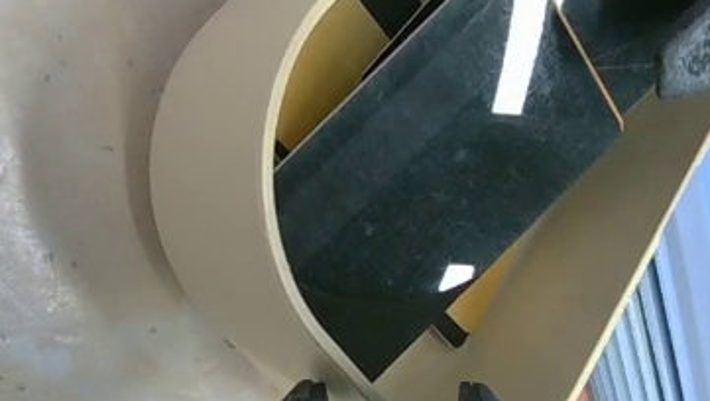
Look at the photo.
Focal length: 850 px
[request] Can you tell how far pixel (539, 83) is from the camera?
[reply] ~174 mm
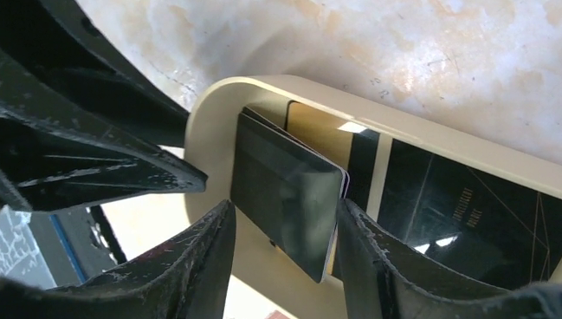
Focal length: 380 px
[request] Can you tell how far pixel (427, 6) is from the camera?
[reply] ~152 mm
